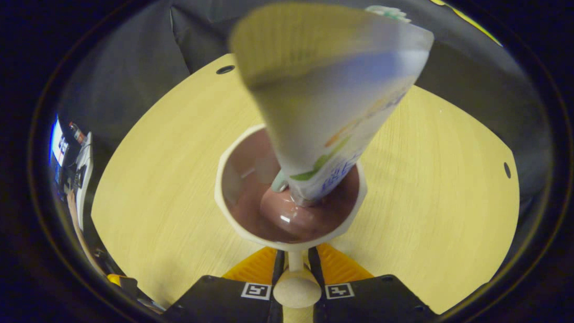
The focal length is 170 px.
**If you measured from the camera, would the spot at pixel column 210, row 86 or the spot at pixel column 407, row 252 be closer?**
Going with the spot at pixel column 407, row 252.

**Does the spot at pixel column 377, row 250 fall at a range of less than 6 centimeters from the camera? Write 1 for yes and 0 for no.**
0

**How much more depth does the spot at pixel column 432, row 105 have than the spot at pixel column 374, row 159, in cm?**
About 5.2 centimeters.

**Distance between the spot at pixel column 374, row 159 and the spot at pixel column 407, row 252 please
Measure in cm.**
Roughly 13.5 centimeters.

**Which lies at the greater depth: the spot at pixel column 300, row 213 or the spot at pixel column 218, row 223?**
The spot at pixel column 218, row 223 is the more distant one.

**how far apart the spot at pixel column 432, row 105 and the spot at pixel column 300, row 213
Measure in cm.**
Straight line: 36.8 centimeters.

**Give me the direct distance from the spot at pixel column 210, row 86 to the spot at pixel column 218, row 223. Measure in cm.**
Best guess: 31.2 centimeters.

